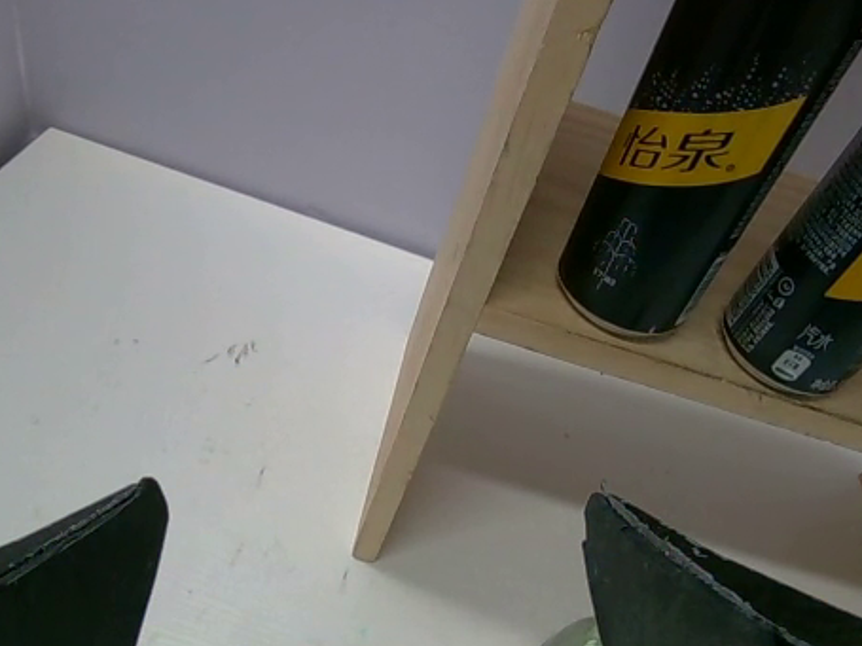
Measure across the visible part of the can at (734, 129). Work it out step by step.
Actual size ≈ 5.3 cm
Endpoints: (645, 71), (785, 162)
Apparent size = √((785 - 645)² + (162 - 71)²) = 167 px
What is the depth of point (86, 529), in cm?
11.6
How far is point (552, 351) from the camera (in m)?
0.296
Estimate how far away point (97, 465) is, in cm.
44.4
